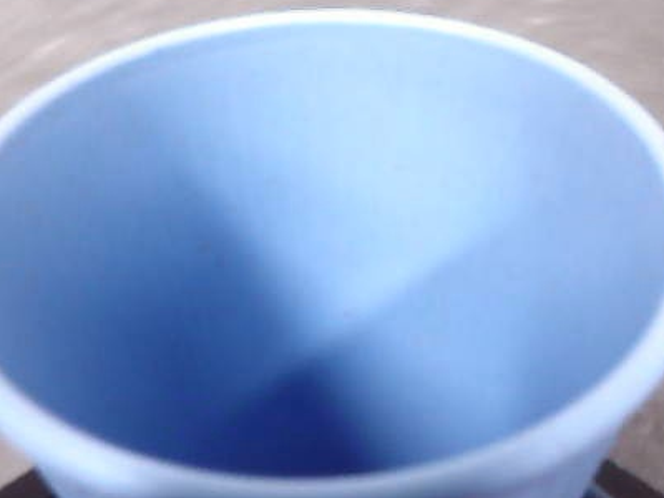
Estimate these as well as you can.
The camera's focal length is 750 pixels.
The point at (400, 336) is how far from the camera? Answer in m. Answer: 0.127 metres
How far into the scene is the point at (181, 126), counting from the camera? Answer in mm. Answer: 107 millimetres
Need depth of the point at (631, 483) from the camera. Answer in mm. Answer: 104 millimetres
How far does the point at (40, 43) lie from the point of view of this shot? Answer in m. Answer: 0.414 metres
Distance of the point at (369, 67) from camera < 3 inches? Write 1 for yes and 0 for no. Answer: 0
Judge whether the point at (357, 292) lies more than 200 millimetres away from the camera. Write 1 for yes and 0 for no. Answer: 0
